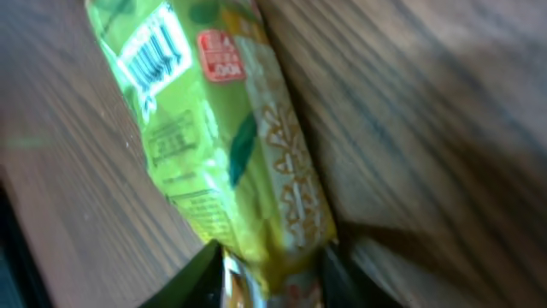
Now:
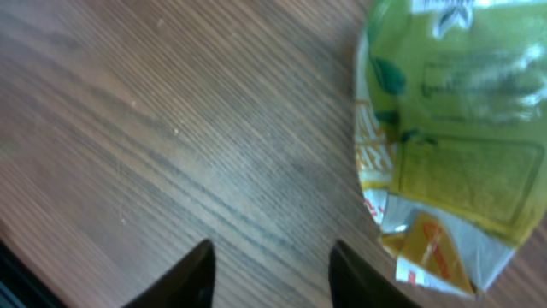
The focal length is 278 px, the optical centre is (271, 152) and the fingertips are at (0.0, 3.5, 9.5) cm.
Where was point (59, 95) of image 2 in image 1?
[59, 98]
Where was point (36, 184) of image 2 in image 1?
[38, 170]
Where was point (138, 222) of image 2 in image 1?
[96, 220]
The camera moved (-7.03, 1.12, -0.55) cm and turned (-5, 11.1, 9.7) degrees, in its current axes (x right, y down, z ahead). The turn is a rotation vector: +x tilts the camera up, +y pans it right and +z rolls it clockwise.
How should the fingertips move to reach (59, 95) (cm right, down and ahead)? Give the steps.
Same point in image 1: (59, 98)
Lens distortion: small
Without the rotation = (59, 98) rotated by (5, -11.1, -9.7) degrees = (-58, 109)
Parallax in x = -58 - 59 = -117 px
Pixels from centre = -58 - 271 = -329 px
Depth = (focal length * move right - pixels from centre * move ahead) / parallax = (278 * (-7.03) - (-329) * (-0.55)) / (-117) = (-1954.34 - 180.95) / (-117) = -2135.29 / (-117) = 18.3 cm
Right of the camera = (x - centre x) * depth / focal length = (59 - 271) * 18.3 / 278 = -14.0 cm
Down from the camera = (y - centre y) * depth / focal length = (95 - 152) * 18.3 / 278 = -3.8 cm
From the fingertips = (right, down, depth) - fingertips = (-14.0, -3.8, 18.3) - (0.0, 3.5, 9.5) = (-14.0, -7.3, 8.8) cm
Between the fingers? no
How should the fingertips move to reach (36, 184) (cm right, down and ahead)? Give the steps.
Same point in image 1: (38, 170)
Lens distortion: small
Without the rotation = (38, 170) rotated by (5, -11.1, -9.7) degrees = (-64, 199)
Parallax in x = -64 - 36 = -100 px
Pixels from centre = -64 - 271 = -335 px
Depth = (focal length * move right - pixels from centre * move ahead) / parallax = (278 * (-7.03) - (-335) * (-0.55)) / (-100) = (-1954.34 - 184.25) / (-100) = -2138.59 / (-100) = 21.4 cm
Right of the camera ≈ -18.3 cm
Down from the camera ≈ 2.4 cm
From the fingertips = (right, down, depth) - fingertips = (-18.3, 2.4, 21.4) - (0.0, 3.5, 9.5) = (-18.3, -1.1, 11.9) cm
Between the fingers? no
